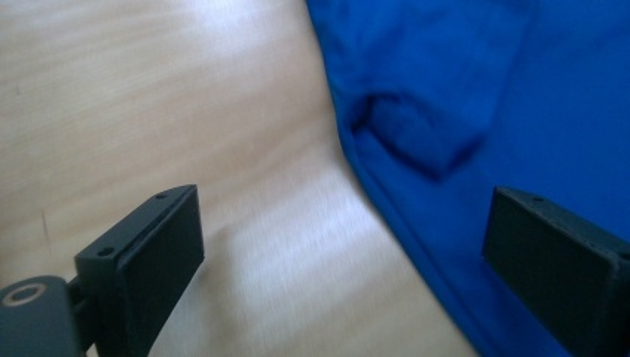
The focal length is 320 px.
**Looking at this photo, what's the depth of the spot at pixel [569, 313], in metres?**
0.066 metres

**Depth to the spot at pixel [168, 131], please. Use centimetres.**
13.6 centimetres

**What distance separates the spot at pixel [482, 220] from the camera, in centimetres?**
11.8 centimetres

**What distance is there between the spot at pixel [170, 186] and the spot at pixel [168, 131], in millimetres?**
26 millimetres

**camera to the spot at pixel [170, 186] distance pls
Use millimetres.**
126 millimetres

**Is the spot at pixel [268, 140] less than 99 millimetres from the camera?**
nope

